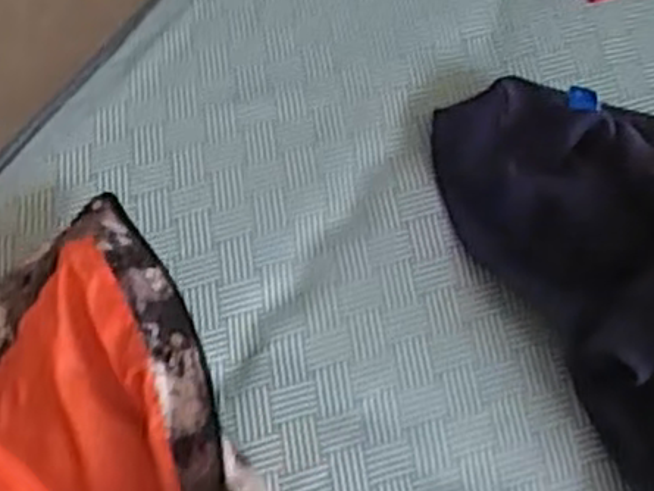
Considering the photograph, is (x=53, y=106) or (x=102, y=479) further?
(x=53, y=106)

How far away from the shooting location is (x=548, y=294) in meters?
0.81

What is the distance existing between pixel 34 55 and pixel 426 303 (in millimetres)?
831

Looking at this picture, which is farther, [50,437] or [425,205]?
[425,205]

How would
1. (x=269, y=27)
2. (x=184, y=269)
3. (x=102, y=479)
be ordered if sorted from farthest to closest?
1. (x=269, y=27)
2. (x=184, y=269)
3. (x=102, y=479)

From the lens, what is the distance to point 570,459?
794 millimetres

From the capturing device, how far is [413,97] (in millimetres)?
899

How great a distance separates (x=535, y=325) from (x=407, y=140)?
0.622 feet

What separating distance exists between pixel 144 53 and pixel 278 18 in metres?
0.13

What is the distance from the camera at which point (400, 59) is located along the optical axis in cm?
92.6

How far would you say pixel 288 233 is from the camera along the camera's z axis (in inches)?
32.92

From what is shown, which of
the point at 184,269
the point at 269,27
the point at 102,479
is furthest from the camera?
the point at 269,27

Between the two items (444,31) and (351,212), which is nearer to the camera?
(351,212)

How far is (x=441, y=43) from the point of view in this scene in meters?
0.94

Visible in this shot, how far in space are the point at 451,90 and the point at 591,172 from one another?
0.15 m

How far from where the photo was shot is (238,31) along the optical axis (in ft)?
2.95

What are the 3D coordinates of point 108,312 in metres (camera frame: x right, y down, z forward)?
(-0.149, 0.045, 0.689)

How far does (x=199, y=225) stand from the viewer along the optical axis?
2.726 feet

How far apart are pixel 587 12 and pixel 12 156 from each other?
54.2 cm

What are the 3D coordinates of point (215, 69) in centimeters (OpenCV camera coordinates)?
(-9.8, -15.4, 87.6)

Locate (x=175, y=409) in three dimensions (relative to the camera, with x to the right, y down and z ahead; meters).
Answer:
(-0.098, 0.104, 0.664)

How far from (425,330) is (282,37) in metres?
0.29

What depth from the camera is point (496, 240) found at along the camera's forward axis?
0.84 meters
